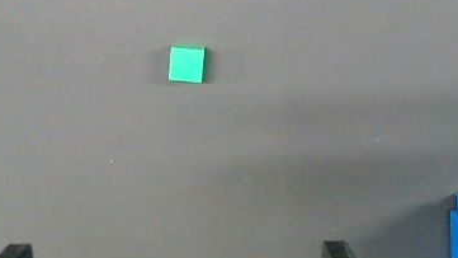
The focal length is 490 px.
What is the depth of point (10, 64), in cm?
55.9
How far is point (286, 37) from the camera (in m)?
0.54
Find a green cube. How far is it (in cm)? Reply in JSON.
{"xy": [188, 59], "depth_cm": 53.1}
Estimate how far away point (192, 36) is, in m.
0.55
